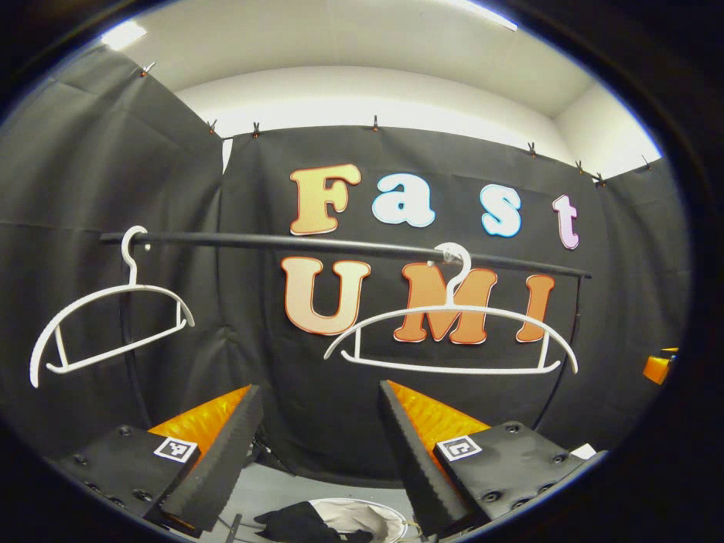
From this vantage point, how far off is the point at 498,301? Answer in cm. About 80.1 centimetres.
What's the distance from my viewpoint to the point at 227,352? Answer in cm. About 82.8 centimetres.
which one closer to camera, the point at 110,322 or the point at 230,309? The point at 110,322.
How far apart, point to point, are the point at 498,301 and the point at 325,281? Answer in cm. About 64.4 centimetres.
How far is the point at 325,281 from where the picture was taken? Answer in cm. About 87.3 centimetres.
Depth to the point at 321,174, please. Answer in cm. About 91.7 centimetres.
